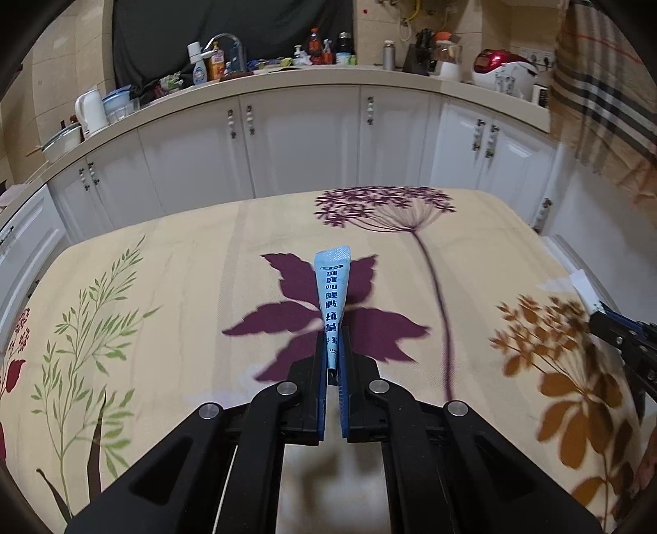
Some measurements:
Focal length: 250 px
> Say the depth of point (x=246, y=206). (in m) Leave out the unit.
0.281
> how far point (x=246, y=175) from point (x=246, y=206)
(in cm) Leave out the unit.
73.5
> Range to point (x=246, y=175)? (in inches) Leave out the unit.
35.5
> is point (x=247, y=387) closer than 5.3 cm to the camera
No
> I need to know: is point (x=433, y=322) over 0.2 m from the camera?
No
